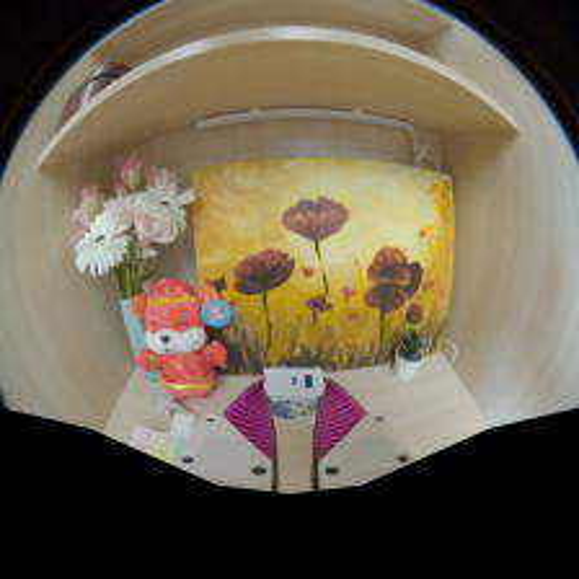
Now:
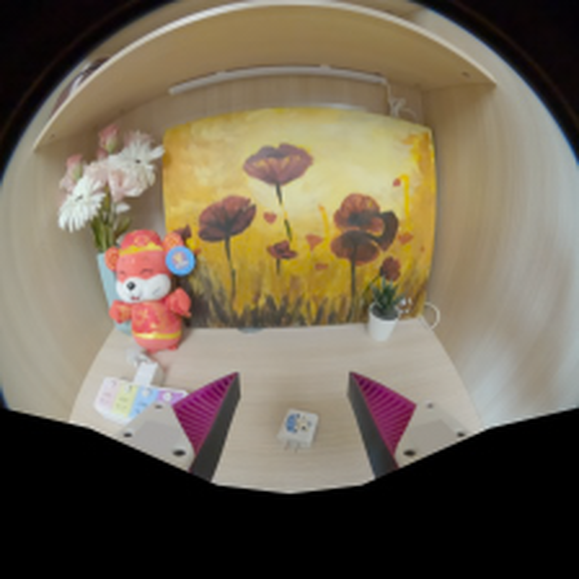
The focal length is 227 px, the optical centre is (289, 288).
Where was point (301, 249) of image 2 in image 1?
[336, 301]
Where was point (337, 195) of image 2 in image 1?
[370, 249]
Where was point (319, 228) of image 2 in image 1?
[353, 281]
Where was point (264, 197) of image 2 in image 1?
[303, 252]
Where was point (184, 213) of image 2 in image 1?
[219, 263]
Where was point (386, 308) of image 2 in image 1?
[412, 352]
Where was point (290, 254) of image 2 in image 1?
[326, 306]
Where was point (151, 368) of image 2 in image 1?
[187, 419]
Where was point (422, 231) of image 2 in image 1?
[442, 277]
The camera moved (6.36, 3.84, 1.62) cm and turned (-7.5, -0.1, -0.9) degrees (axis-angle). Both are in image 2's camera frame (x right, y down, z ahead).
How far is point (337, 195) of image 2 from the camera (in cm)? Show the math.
Match in image 1: (370, 249)
Lens distortion: too large to triangulate
Depth by eye ≈ 33.9 cm
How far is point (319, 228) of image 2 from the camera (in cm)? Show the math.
Match in image 1: (353, 281)
Lens distortion: small
With the camera's turn undone = (353, 281) rotated by (7.5, 0.1, 0.9) degrees = (355, 252)
Disparity in x = 355 - 319 = 36 px
Pixels from centre = 355 - 289 = 66 px
Depth = (focal length * move right - pixels from centre * move ahead) / disparity = (227 * 6.36 - 66 * 1.62) / 36 = (1443.72 - 106.92) / 36 = 1336.8 / 36 = 37.1 cm
